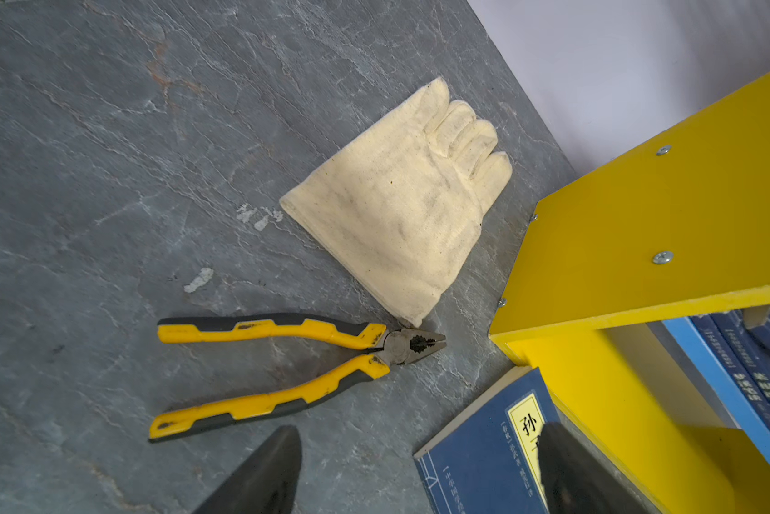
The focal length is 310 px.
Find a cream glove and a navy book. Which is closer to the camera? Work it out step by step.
Cream glove: pixel (395, 203), depth ≈ 26.0 cm
Navy book: pixel (476, 462), depth ≈ 22.8 cm
Comparison: 22.8 < 26.0
Closer: navy book
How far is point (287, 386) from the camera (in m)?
0.185
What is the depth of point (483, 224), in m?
0.325
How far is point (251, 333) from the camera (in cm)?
16.8
